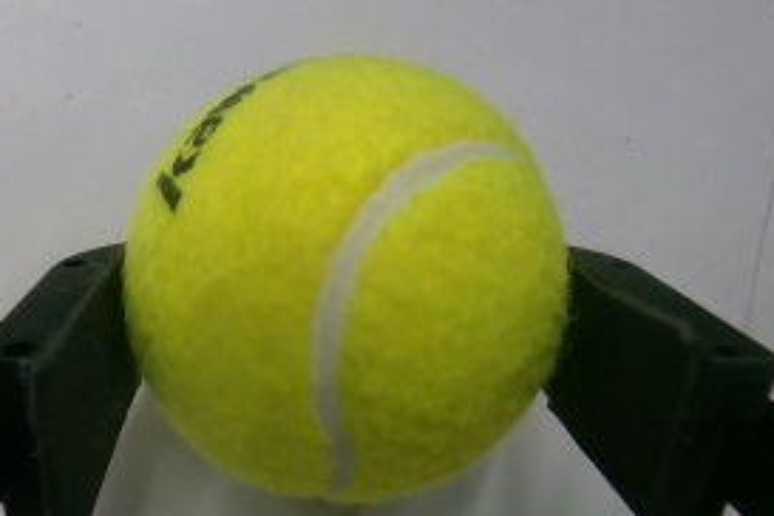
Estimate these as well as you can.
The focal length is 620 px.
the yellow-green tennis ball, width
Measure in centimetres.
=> 6.0 centimetres.
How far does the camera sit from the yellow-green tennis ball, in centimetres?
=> 6.9 centimetres.
